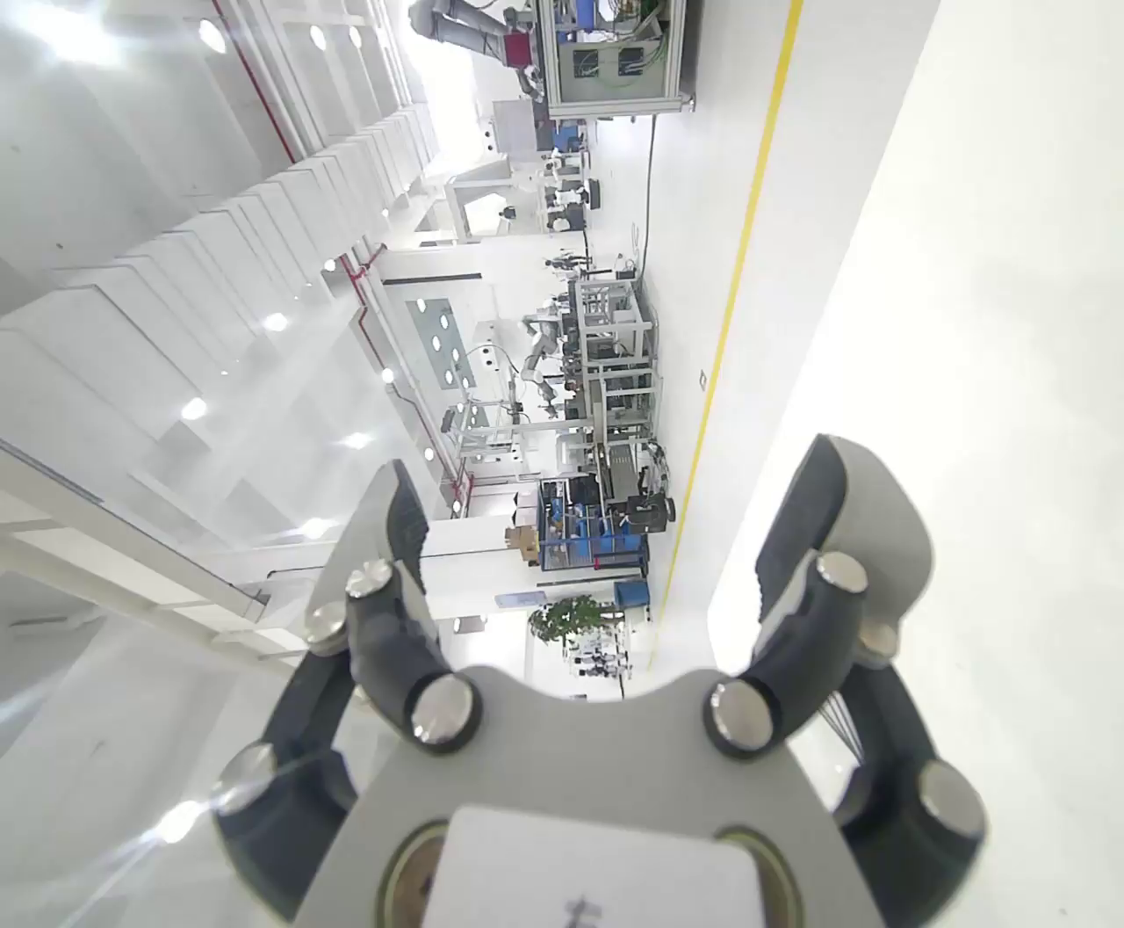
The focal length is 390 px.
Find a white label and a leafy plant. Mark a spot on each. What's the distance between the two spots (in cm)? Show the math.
White label: pixel (509, 868), depth ≈ 4.3 cm
Leafy plant: pixel (575, 613), depth ≈ 526.3 cm
Gap across the image ≈ 239.5 cm
Depth gap = 526.3 - 4.3 = 522.0 cm
Straight-line distance = √(gap across the image² + depth gap²) = √(239.5² + 522.0²) = 574.3 cm
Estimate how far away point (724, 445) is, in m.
2.511
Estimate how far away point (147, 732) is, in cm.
290.9
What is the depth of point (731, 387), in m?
2.295
